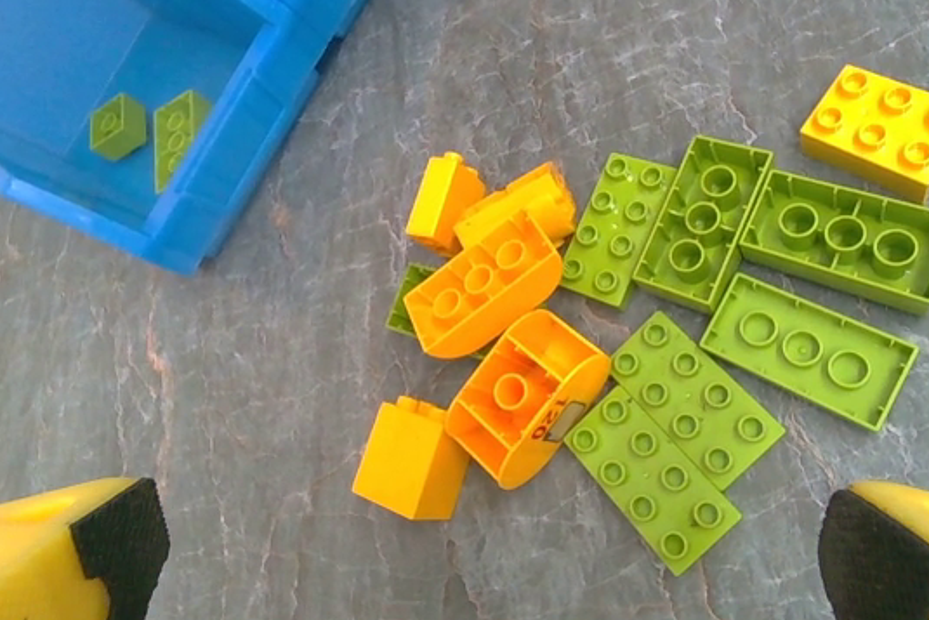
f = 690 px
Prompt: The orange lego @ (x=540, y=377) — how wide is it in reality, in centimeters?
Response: approx. 4.3 centimeters

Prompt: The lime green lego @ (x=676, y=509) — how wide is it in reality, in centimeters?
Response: approx. 3.1 centimeters

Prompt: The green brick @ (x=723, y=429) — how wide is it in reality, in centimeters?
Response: approx. 3.1 centimeters

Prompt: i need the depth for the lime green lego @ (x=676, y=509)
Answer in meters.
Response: approx. 0.243 meters

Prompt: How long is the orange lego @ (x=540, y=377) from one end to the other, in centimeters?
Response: approx. 6.2 centimeters

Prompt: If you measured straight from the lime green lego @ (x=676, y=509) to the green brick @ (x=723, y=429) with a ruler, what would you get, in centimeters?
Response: approx. 3.3 centimeters

